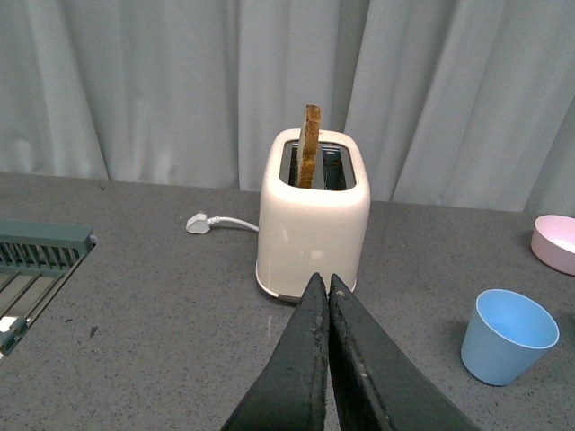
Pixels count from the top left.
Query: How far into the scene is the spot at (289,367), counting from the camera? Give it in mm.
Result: 65 millimeters
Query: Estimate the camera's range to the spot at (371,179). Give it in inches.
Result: 27.3 inches
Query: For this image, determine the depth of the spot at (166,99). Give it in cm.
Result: 64.8 centimeters
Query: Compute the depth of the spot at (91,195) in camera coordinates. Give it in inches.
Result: 27.0 inches
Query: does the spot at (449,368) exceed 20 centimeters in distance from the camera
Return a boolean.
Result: true
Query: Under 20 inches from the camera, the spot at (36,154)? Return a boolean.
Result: false
